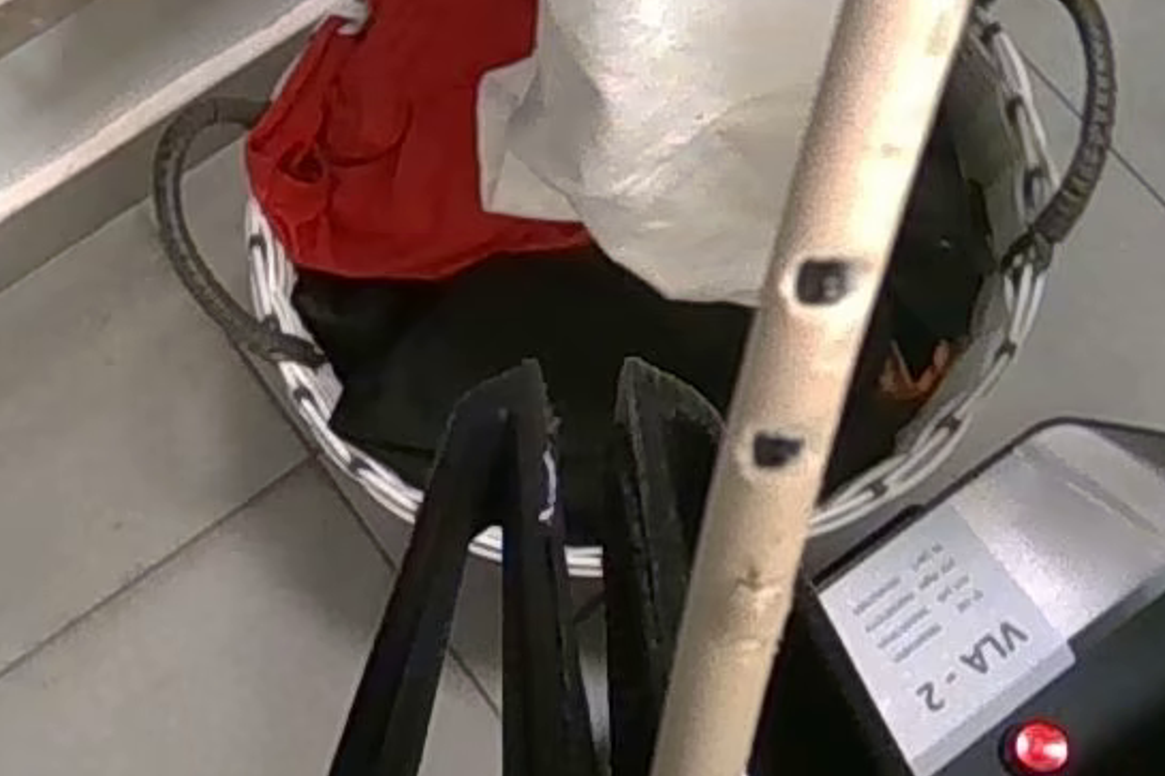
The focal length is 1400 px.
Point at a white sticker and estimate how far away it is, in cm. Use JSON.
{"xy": [952, 640], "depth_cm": 67.4}
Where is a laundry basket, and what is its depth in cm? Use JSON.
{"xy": [990, 122], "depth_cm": 65.8}
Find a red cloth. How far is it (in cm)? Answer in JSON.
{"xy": [362, 159], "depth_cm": 65.0}
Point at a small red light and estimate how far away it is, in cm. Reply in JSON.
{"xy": [1037, 753], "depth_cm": 66.4}
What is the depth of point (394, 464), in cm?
63.6
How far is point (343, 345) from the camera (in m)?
0.67
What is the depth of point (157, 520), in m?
0.97
